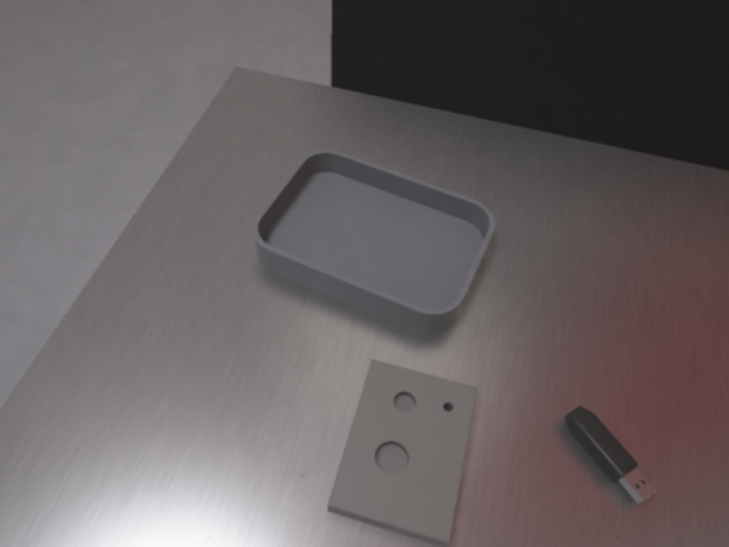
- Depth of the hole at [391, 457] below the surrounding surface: 0.005 meters
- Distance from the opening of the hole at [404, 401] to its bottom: 0.004 meters
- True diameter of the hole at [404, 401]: 0.010 meters
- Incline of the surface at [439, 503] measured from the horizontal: 0°
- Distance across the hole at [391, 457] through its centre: 0.015 meters
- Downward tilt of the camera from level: 53°
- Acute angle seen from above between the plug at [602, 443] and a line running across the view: 58°
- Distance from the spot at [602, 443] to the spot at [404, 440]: 0.088 meters
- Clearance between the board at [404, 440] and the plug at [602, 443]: 0.043 meters
